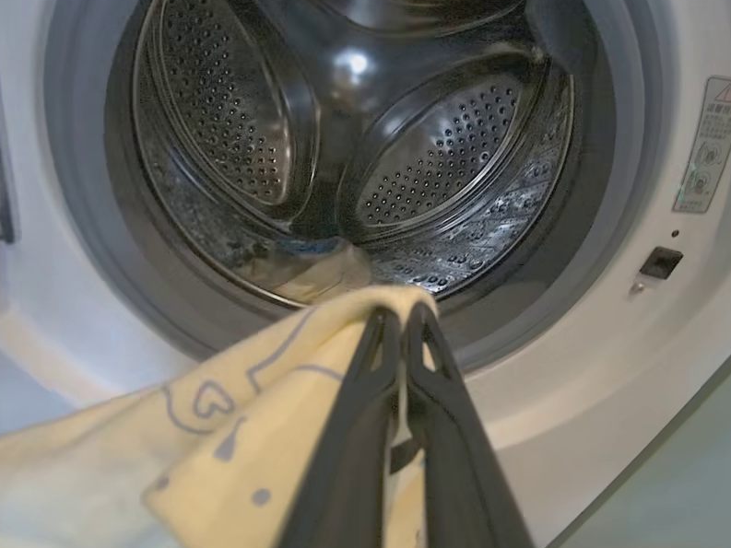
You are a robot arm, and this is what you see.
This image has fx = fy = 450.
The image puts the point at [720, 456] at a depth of 411 millimeters.
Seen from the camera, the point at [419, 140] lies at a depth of 577 millimeters.
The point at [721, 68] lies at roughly 213 millimeters from the camera.
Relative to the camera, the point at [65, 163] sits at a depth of 246 millimeters.
